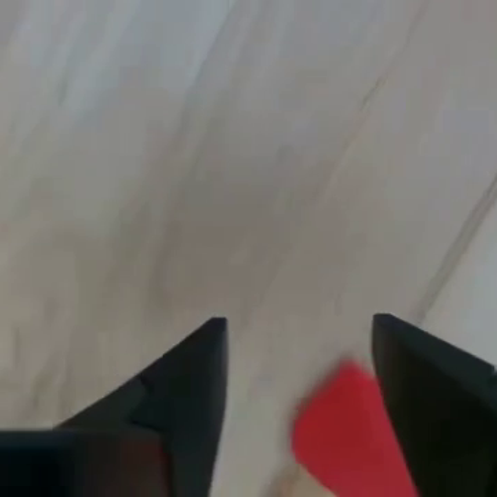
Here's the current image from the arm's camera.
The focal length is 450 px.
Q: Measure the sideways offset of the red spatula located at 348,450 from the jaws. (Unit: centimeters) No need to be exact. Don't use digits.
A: right: two centimetres
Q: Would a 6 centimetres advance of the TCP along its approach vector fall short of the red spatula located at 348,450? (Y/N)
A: N
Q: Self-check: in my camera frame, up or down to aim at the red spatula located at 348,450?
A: down
